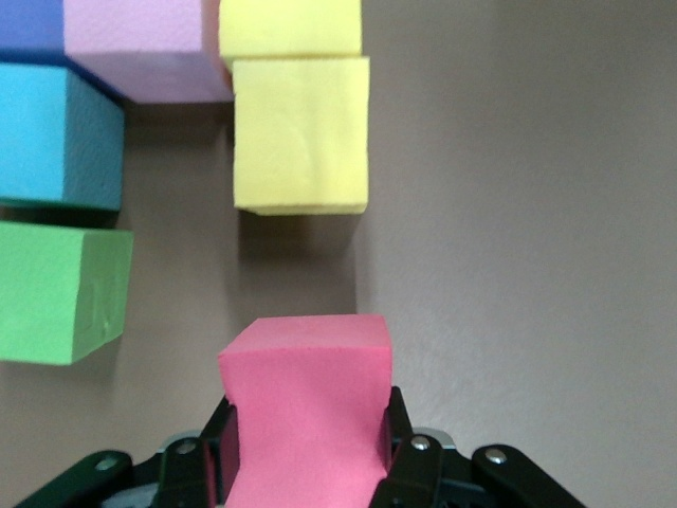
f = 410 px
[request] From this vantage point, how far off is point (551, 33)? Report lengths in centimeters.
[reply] Around 23.7 cm.
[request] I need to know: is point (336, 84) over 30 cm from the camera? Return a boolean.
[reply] False
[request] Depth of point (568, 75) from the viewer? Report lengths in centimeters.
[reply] Estimated at 23.7 cm.
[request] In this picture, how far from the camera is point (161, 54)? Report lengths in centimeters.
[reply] Approximately 17.8 cm.
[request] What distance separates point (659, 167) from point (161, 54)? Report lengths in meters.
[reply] Just about 0.274 m.
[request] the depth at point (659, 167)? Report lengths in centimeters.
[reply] Estimated at 23.7 cm.
